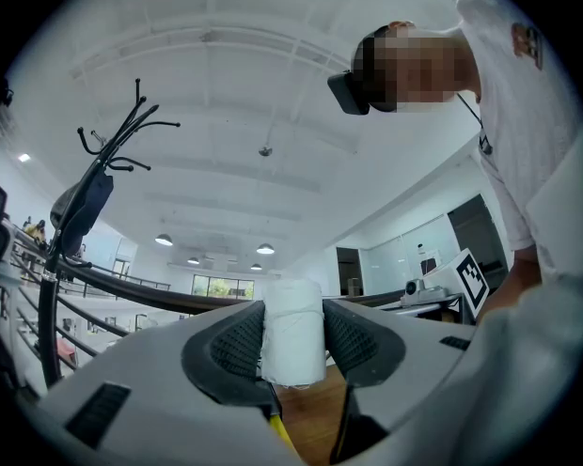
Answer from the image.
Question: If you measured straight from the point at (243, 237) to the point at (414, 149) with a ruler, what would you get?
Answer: 619 centimeters

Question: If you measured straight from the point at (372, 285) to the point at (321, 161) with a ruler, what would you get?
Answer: 421 centimeters

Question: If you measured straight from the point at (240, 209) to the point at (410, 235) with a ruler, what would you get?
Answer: 549 centimeters

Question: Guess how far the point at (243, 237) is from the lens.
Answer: 606 centimeters

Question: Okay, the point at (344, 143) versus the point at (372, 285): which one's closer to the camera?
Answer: the point at (344, 143)

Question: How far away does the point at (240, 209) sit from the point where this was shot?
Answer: 480 centimeters

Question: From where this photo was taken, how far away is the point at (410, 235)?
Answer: 337 centimeters

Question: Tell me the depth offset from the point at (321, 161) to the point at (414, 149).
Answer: -164 centimeters

